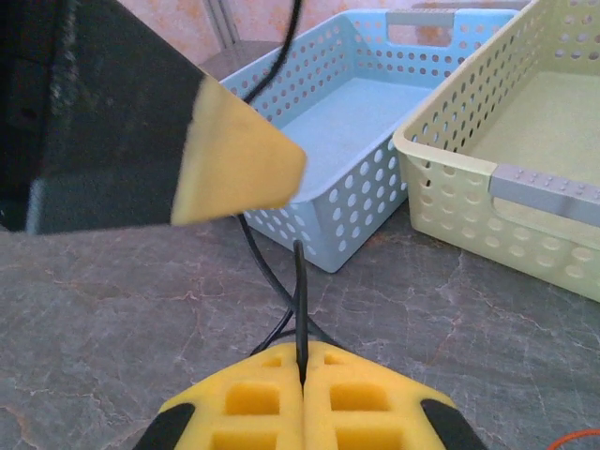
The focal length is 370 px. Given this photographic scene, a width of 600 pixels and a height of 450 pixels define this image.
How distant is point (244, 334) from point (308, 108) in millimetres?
299

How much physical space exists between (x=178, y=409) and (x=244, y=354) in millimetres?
184

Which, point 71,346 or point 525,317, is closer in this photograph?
point 525,317

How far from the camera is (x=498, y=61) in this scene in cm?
30.2

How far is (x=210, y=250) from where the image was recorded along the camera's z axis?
1.036 feet

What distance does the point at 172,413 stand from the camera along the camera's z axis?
6.1 centimetres

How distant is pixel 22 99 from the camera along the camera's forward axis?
0.08m

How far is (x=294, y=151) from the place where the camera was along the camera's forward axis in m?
0.11

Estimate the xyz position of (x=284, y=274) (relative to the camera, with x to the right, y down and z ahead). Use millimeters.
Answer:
(-15, 40, 278)

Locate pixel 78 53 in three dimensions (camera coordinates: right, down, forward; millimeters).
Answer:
(-45, -33, 72)

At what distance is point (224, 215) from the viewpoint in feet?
0.33

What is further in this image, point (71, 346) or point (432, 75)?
point (432, 75)

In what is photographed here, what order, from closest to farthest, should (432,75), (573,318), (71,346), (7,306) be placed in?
(573,318)
(71,346)
(7,306)
(432,75)

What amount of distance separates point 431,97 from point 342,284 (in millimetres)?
141

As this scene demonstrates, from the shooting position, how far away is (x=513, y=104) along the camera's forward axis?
0.35m

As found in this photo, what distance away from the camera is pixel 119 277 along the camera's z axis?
31.8 cm

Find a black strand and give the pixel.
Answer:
(298, 281)

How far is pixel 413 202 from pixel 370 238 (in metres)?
0.05
